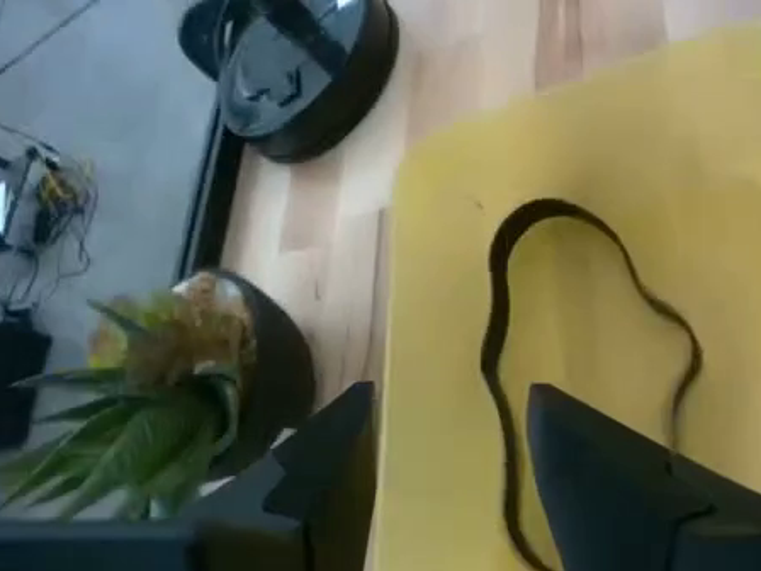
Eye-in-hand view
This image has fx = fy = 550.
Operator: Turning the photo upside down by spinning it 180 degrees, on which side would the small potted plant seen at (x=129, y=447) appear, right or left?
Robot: right
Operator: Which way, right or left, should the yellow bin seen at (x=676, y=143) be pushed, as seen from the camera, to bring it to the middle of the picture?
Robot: left
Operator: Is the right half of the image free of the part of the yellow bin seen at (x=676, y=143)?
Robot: no
